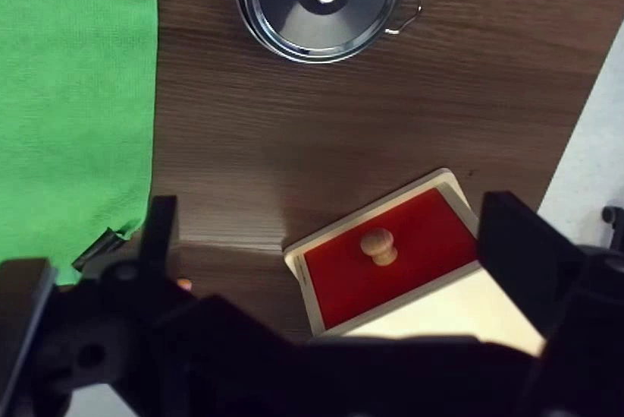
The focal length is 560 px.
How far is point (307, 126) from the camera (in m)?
0.418
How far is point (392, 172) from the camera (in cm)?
44.1
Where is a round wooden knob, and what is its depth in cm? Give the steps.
Position in the image: (377, 238)
Endpoints: (373, 228), (382, 265)
Size in the image = √((382 - 373)² + (265 - 228)²) = 38 px
Physical size ≈ 2.7 cm
Depth = focal length · physical size / size in the image = 560 · 2.7 / 38 = 39.8 cm
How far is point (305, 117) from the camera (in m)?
0.415
